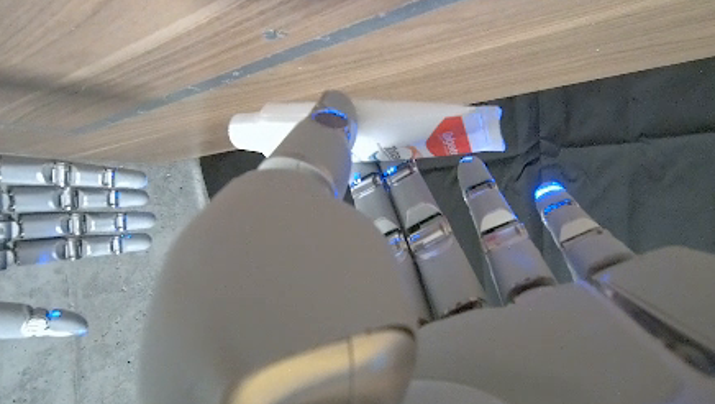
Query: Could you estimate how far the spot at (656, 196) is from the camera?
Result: 18.0 inches.
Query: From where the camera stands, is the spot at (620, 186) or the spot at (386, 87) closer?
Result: The spot at (386, 87) is nearer.
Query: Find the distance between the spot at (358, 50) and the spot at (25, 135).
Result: I get 20.0 inches.
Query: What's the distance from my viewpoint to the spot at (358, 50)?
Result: The spot at (358, 50) sits about 11.8 inches away.
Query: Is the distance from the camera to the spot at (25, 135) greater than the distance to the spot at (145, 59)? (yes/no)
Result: Yes
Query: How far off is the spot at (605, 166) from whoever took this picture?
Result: Around 19.0 inches.
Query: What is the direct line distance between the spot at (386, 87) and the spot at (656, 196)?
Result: About 14.9 inches, straight-line.
